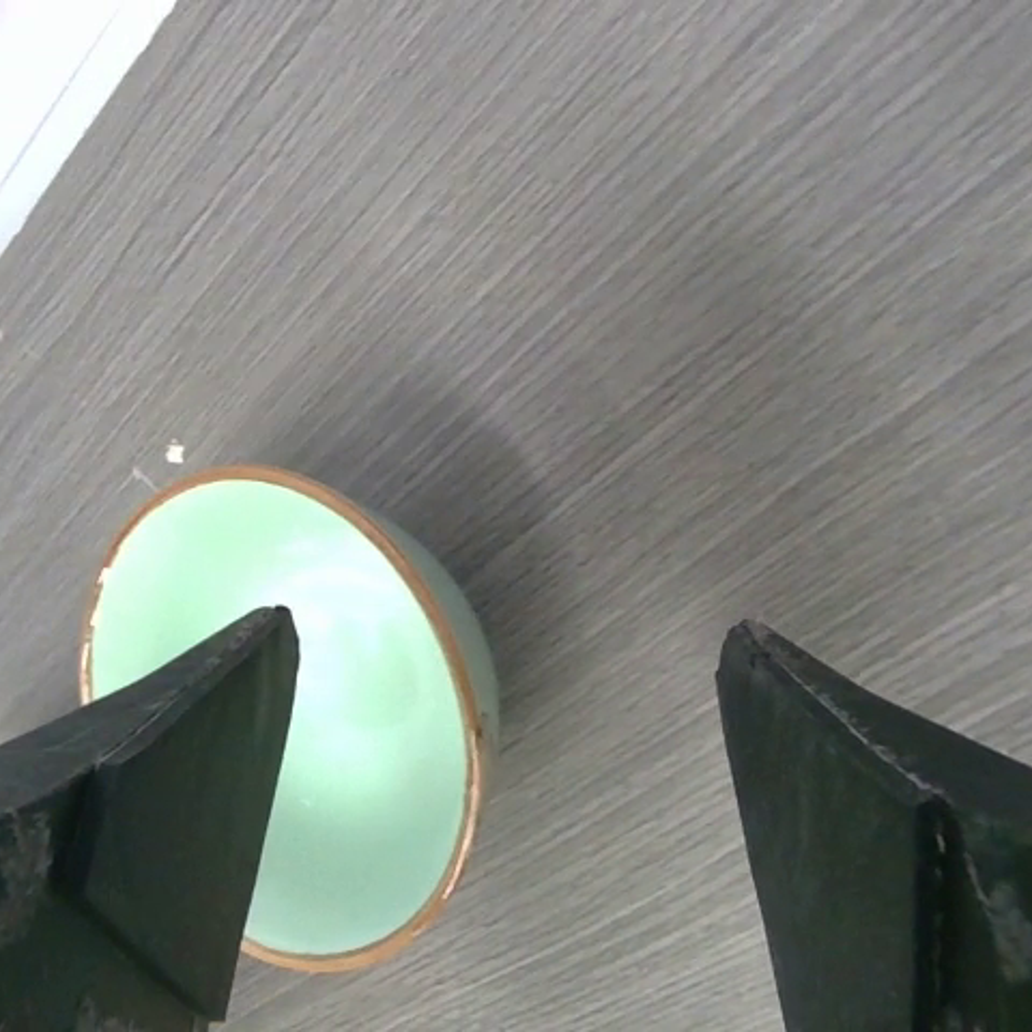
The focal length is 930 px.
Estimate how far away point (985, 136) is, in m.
0.190
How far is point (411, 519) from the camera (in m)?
0.263
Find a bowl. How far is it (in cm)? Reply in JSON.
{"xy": [250, 538], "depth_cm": 23.2}
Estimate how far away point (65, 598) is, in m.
0.333
